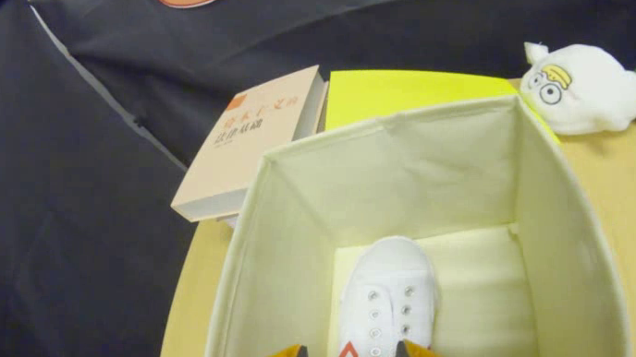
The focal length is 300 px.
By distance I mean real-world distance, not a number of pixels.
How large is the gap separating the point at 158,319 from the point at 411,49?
907mm

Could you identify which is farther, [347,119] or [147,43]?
[147,43]

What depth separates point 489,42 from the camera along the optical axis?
1.486 feet

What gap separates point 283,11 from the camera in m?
0.473

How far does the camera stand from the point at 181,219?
0.744m

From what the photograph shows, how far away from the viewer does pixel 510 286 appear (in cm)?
21.0

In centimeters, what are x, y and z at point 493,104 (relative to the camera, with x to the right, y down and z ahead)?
(10.7, -5.9, 16.1)

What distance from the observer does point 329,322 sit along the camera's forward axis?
25.7 centimetres

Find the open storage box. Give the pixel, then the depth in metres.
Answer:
(591, 292), 0.083 metres

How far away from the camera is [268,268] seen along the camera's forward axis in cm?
19.4

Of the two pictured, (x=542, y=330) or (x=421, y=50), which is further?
(x=421, y=50)

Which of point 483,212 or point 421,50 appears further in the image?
point 421,50

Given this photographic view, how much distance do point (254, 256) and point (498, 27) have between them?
1.973 ft

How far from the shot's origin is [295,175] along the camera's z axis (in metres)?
0.240

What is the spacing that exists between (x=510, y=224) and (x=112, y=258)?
75.3 cm

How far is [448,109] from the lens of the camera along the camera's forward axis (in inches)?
6.79

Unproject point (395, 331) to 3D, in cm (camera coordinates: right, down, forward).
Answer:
(5.6, 13.1, 19.1)

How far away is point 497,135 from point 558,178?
0.065 metres
